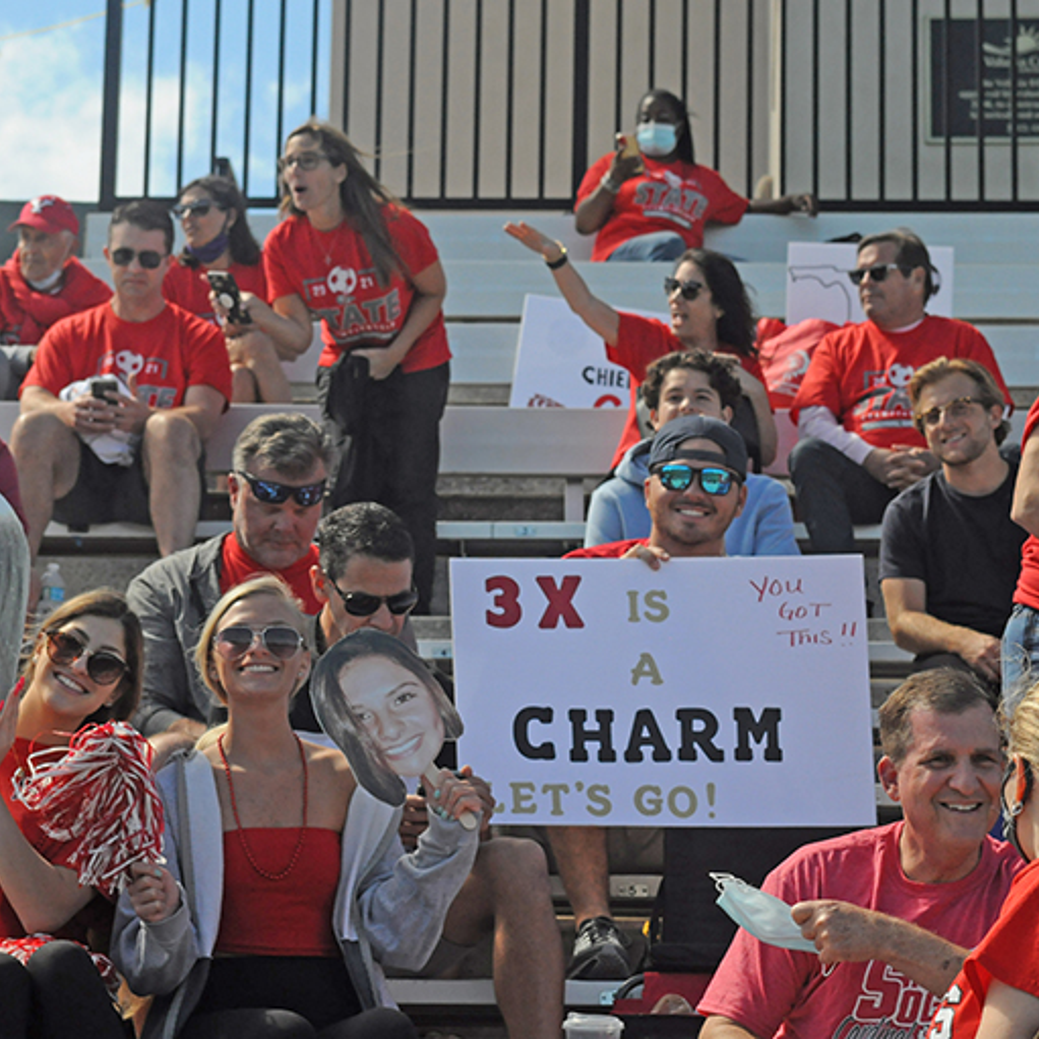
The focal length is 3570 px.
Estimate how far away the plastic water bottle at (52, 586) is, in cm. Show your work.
Opposite edges: (51, 561), (44, 615)
Real size ≈ 16.3 cm
Size in the image = sqrt((51 - 44)^2 + (615 - 561)^2) = 54 px
Depth = focal length * real size / size in the image = 3570 * 16.3 / 54 = 1077.6 cm
